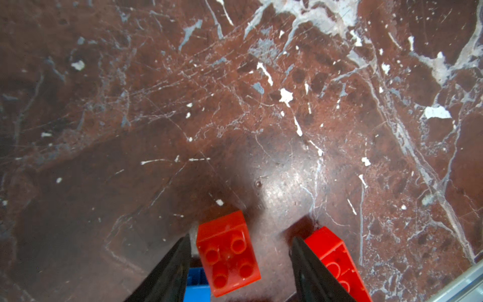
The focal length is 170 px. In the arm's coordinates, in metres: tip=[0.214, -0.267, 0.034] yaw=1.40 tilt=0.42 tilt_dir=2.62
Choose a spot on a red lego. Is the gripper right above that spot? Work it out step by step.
Red lego: at (224, 243)
Spot straight below the gripper: (237, 240)
Offset right in the image ~ -0.008 m
Offset up in the image ~ -0.003 m
Image right, in the arm's axes = (cos(yaw), sin(yaw)) = (cos(1.40), sin(1.40)) = (0.170, 0.985)
Image up, in the arm's axes = (-sin(yaw), cos(yaw)) = (-0.985, 0.170)
Move = offset right * image right + offset up * image up = -0.008 * (0.170, 0.985) + (-0.003) * (-0.985, 0.170) = (0.002, -0.008) m
Goal = tip + move = (0.214, -0.267) + (0.002, -0.008) = (0.216, -0.275) m
Distance to move = sqrt(0.002**2 + (-0.008)**2) = 0.008 m
Lined up (within 0.02 m)? 0.008 < 0.02, so yes
